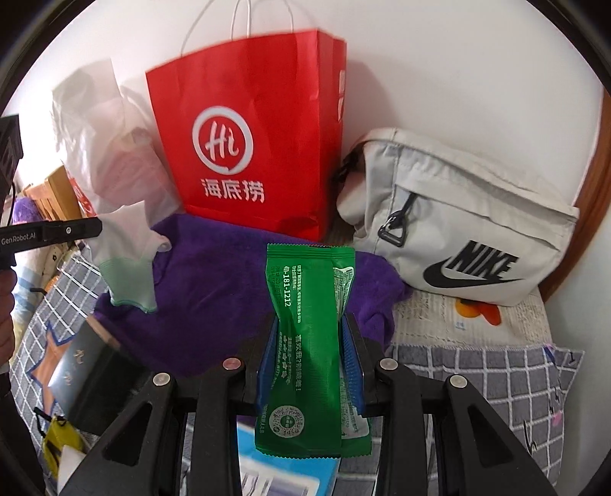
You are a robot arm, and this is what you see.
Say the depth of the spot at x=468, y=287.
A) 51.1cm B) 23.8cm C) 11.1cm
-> B) 23.8cm
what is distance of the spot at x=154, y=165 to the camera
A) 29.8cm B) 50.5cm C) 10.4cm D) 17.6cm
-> A) 29.8cm
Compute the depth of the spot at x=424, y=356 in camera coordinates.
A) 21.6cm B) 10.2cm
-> A) 21.6cm
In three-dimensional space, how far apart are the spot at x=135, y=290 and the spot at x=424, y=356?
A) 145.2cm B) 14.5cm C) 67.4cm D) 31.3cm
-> D) 31.3cm
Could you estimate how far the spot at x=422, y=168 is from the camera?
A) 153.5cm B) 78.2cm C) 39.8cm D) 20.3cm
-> D) 20.3cm
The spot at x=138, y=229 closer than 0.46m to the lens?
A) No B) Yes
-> B) Yes
